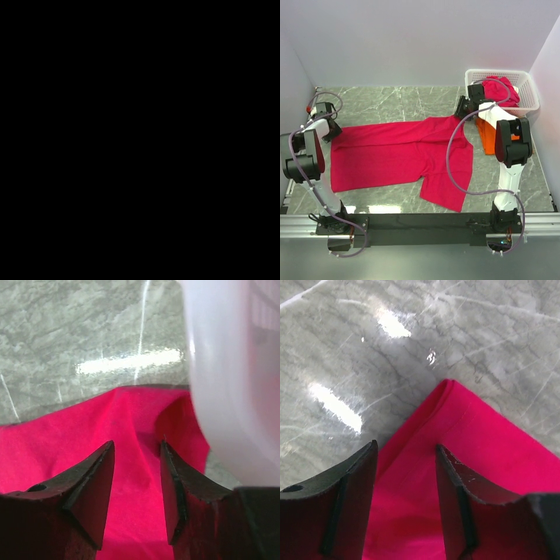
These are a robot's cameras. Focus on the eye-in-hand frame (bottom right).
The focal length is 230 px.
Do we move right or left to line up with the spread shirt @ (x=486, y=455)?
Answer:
Right
